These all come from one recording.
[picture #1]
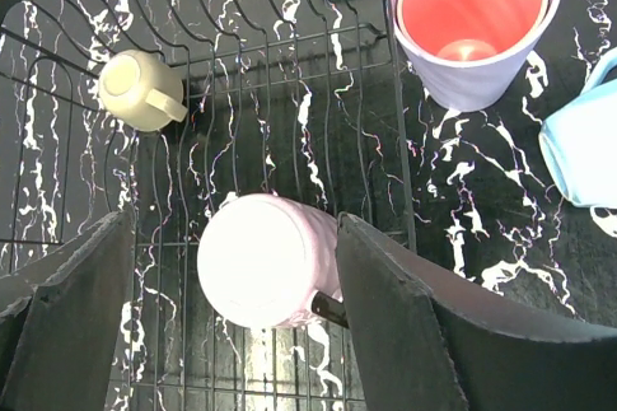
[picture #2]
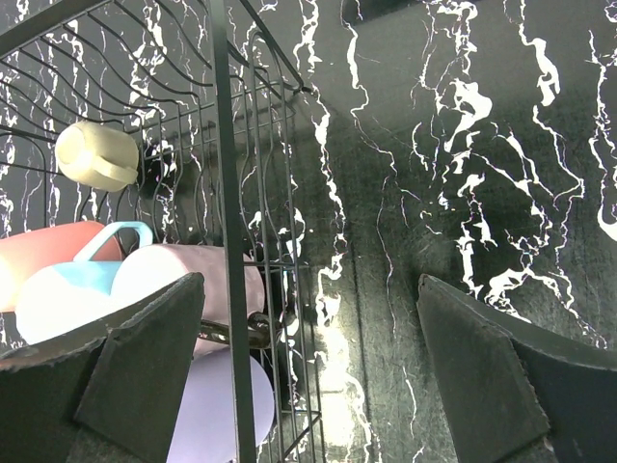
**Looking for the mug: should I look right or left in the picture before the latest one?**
left

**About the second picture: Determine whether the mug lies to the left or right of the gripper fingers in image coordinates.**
left

